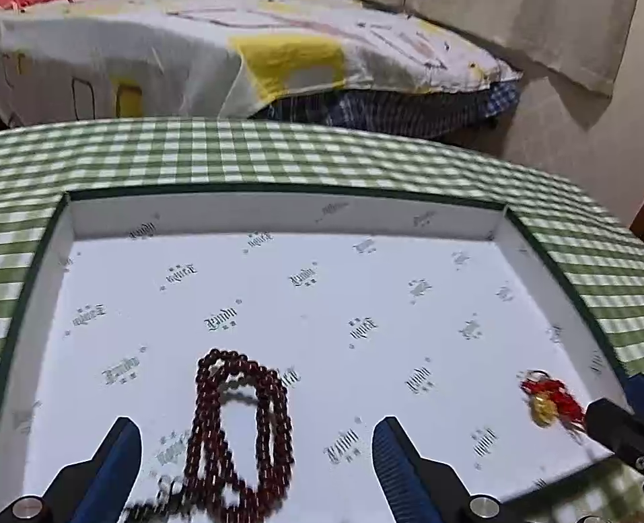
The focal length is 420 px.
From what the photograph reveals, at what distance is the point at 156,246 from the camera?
25.0 cm

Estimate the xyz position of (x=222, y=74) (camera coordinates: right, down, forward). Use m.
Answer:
(-0.116, -0.240, 0.479)

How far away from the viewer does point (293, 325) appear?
222mm

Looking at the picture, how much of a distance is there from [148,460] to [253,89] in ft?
1.468

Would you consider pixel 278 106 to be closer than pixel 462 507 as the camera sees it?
No

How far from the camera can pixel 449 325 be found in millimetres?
249

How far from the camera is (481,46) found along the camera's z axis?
1465 millimetres

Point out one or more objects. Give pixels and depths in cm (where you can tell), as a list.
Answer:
- dark red bead necklace [243,433]
- shallow white-lined box [95,223]: 23.9 cm
- bed [224,47]: 46.9 cm
- red-corded gold charm [551,402]: 20.9 cm

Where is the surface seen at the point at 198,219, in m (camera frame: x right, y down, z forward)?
(-0.079, -0.028, 0.261)

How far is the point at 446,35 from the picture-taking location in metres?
1.378

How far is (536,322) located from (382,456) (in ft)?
0.711

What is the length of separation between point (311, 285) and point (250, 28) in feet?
1.652

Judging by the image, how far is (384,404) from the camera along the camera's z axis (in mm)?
196

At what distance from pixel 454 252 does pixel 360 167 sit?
0.160 m

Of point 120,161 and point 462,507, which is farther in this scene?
point 120,161

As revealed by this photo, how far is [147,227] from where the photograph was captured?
0.830 ft

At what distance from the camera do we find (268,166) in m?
0.393

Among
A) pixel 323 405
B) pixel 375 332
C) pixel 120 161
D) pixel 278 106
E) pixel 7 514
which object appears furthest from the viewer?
pixel 278 106
